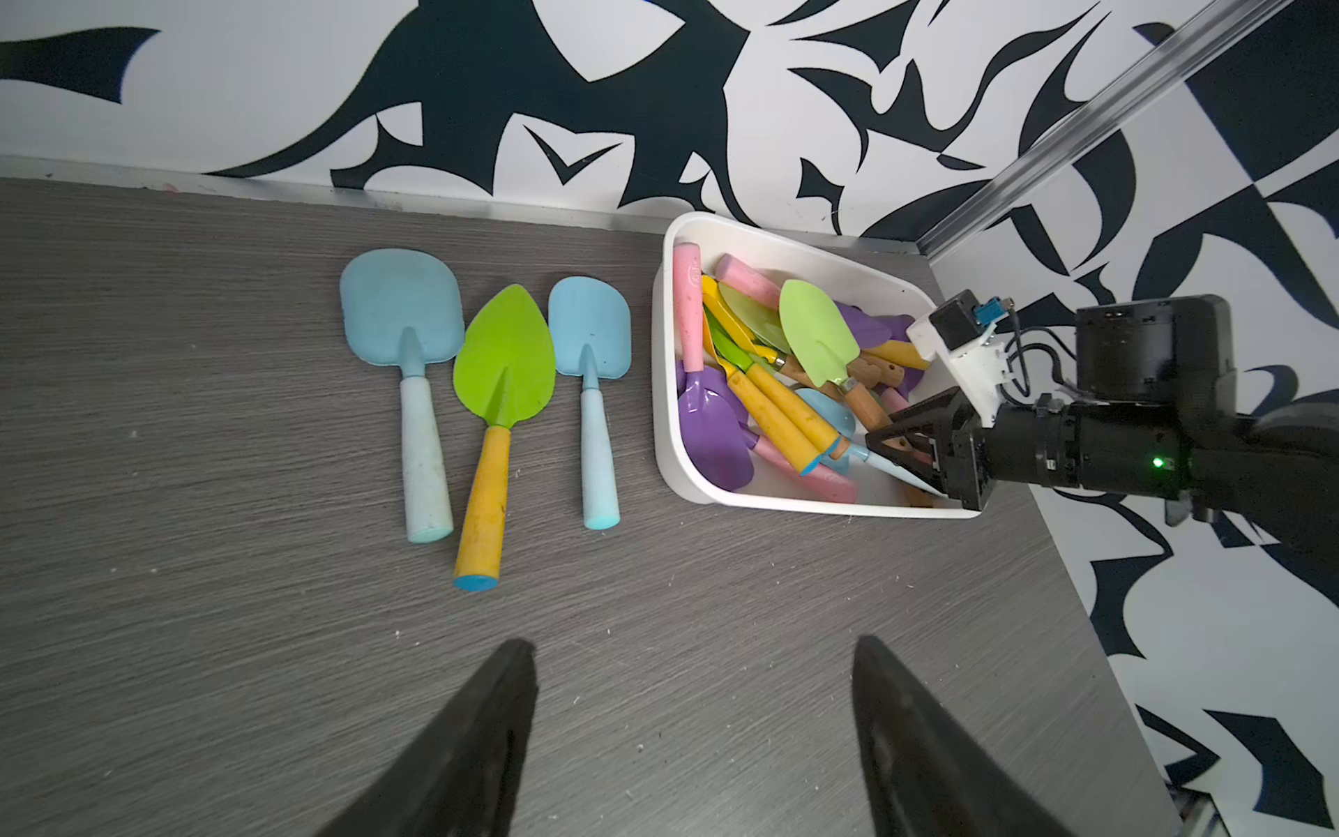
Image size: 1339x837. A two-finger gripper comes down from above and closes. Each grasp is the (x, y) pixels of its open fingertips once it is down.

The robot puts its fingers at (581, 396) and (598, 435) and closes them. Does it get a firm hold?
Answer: No

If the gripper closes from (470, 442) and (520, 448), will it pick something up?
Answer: Yes

